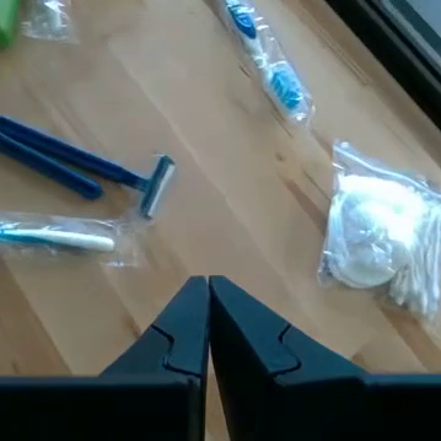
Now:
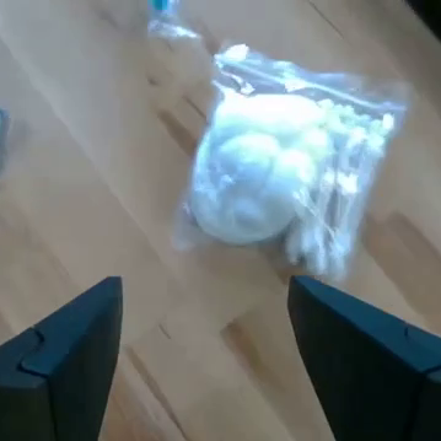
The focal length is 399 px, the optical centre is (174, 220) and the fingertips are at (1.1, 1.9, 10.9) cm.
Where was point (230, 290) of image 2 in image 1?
[350, 325]
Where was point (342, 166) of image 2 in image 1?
[430, 232]
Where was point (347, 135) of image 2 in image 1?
[429, 212]
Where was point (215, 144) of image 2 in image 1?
[347, 207]
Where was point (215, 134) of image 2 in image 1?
[347, 200]
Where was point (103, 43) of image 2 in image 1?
[239, 124]
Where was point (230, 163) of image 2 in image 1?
[362, 222]
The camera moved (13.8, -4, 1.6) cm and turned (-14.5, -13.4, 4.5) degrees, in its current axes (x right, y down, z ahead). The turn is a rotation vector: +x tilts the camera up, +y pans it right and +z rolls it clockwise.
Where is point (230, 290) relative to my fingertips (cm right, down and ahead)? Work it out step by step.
Same point in image 1: (350, 325)
Lens distortion: small
With the camera's turn undone = (350, 325) rotated by (14.5, 13.4, -4.5) degrees = (474, 209)
Shift in x = 474 − 230 = 244 px
Pixels from centre = 474 − 174 = 300 px
Depth = (focal length × move right − pixels from centre × move ahead) ÷ shift = (399 × 13.8 − 300 × 1.6) ÷ 244 = (5506.2 − 480) ÷ 244 = 5026.2 ÷ 244 = 20.6 cm
Right of the camera = (x − centre x) × depth ÷ focal length = (230 − 174) × 20.6 ÷ 399 = 2.9 cm
Down from the camera = (y − centre y) × depth ÷ focal length = (290 − 220) × 20.6 ÷ 399 = 3.6 cm
Offset = (right, down, depth) − fingertips = (2.9, 3.6, 20.6) − (1.1, 1.9, 10.9) = (1.8, 1.7, 9.7) cm
Between the fingers? no
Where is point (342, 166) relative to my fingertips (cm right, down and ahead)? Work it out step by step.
Same point in image 1: (430, 232)
Lens distortion: small
With the camera's turn undone = (430, 232) rotated by (14.5, 13.4, -4.5) degrees = (598, 90)
Shift in x = 598 − 342 = 256 px
Pixels from centre = 598 − 174 = 424 px
Depth = (focal length × move right − pixels from centre × move ahead) ÷ shift = (399 × 13.8 − 424 × 1.6) ÷ 256 = (5506.2 − 678.4) ÷ 256 = 4827.8 ÷ 256 = 18.9 cm
Right of the camera = (x − centre x) × depth ÷ focal length = (342 − 174) × 18.9 ÷ 399 = 8.0 cm
Down from the camera = (y − centre y) × depth ÷ focal length = (166 − 220) × 18.9 ÷ 399 = -2.6 cm
Offset = (right, down, depth) − fingertips = (8.0, -2.6, 18.9) − (1.1, 1.9, 10.9) = (6.9, -4.5, 8.0) cm
Between the fingers? no
